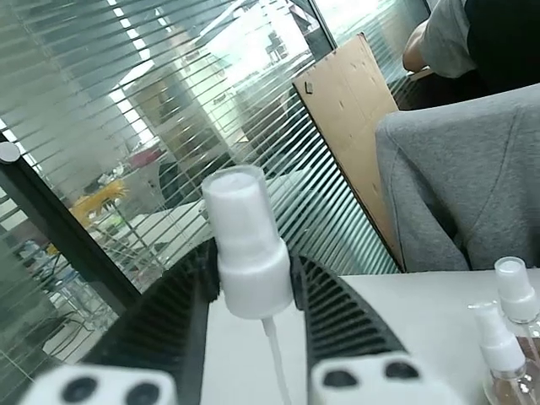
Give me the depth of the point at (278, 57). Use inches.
36.1 in
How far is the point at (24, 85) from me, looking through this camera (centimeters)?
57.1 cm
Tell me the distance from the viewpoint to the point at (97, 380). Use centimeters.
7.1 cm
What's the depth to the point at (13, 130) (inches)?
22.1 in
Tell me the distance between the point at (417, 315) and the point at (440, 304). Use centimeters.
3.0 cm
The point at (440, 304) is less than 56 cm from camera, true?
Yes
